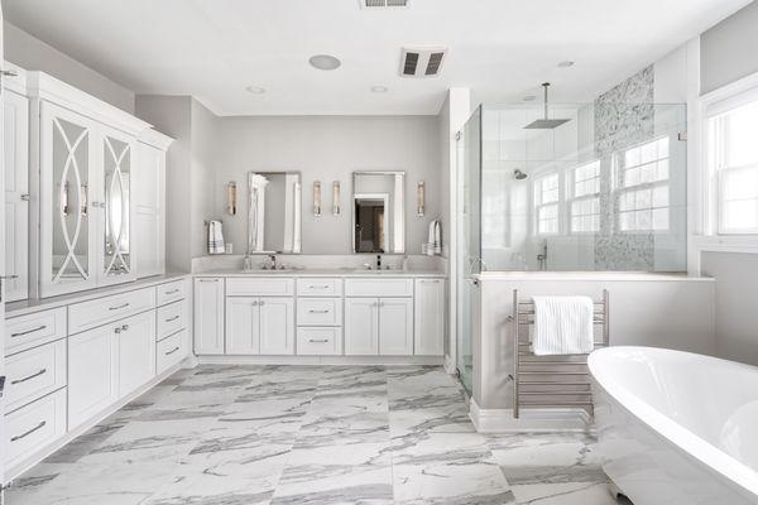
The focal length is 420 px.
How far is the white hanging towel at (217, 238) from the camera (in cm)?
428.9
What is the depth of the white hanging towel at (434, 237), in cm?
428.5
